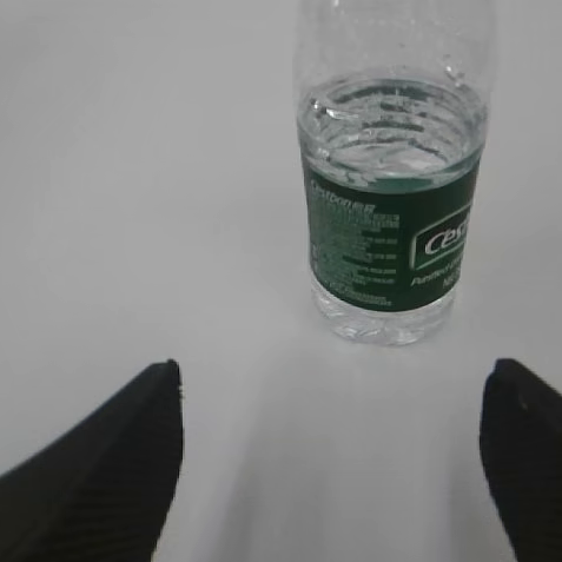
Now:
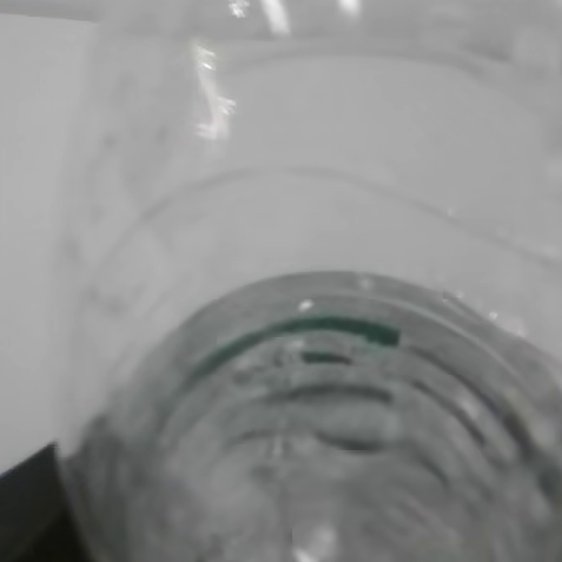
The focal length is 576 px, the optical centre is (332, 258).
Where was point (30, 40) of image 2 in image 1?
out of view
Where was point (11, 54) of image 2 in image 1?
out of view
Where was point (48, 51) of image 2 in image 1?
out of view
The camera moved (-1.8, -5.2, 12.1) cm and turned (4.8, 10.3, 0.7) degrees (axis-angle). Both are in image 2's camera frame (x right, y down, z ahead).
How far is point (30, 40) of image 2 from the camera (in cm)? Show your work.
Same point in image 1: out of view, so can't triangulate
Depth by eye ≈ 34.6 cm
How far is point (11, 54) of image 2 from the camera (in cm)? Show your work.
Same point in image 1: out of view, so can't triangulate
Depth by eye ≈ 33.0 cm
